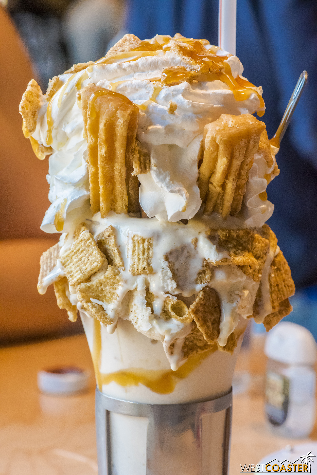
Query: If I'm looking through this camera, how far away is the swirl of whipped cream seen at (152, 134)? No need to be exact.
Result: About 33 cm.
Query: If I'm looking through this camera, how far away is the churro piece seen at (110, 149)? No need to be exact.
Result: About 33 cm.
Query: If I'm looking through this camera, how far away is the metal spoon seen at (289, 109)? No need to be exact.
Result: About 38 cm.
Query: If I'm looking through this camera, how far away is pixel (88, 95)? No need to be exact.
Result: About 32 cm.
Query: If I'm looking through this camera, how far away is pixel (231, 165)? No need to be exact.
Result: About 33 cm.
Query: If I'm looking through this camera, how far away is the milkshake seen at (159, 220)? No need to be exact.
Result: About 34 cm.
